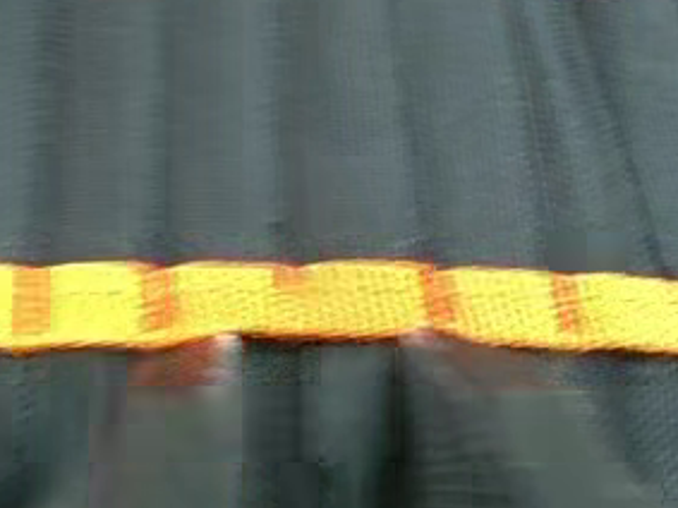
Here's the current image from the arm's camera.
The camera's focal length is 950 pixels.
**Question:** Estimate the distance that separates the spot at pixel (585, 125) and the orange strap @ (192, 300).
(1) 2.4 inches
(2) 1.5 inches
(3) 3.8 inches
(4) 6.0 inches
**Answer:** (1) 2.4 inches

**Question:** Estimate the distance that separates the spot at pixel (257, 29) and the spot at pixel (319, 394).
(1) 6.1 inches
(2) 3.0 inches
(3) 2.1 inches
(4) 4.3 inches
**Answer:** (3) 2.1 inches

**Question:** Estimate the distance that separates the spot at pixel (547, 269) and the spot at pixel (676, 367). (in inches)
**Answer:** 0.7 inches

